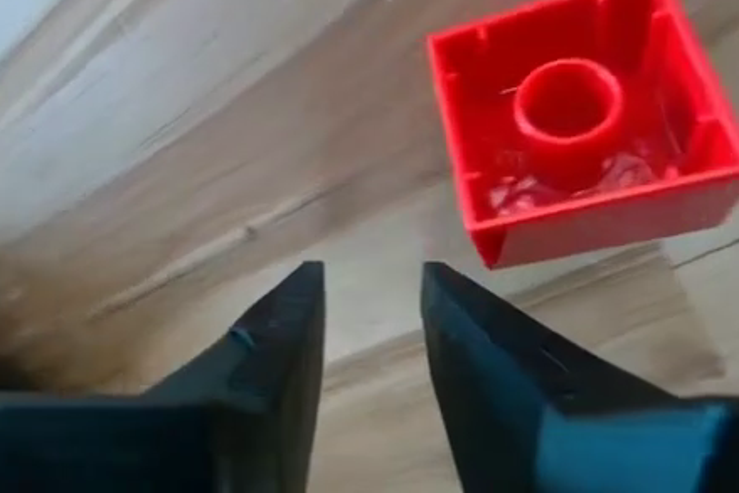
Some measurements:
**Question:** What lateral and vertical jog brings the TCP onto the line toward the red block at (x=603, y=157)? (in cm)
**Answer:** right 2.7 / up 3.5

